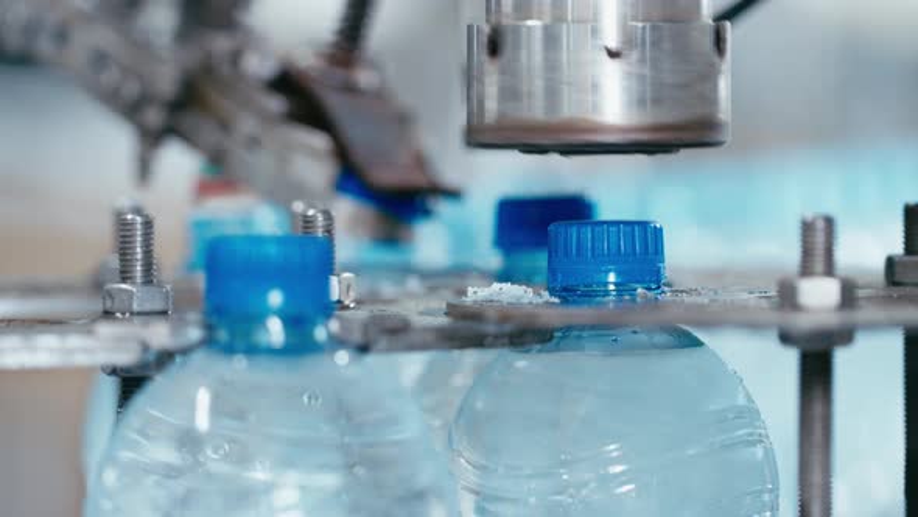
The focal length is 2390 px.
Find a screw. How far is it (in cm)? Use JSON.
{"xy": [136, 248], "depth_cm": 63.1}
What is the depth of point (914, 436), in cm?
65.6
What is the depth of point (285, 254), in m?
0.569
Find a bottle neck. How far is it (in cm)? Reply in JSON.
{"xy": [269, 335], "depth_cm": 58.2}
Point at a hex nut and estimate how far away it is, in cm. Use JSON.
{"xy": [817, 293], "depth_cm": 58.0}
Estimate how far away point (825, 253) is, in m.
0.587
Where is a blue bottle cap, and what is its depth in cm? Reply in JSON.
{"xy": [268, 277], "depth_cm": 57.1}
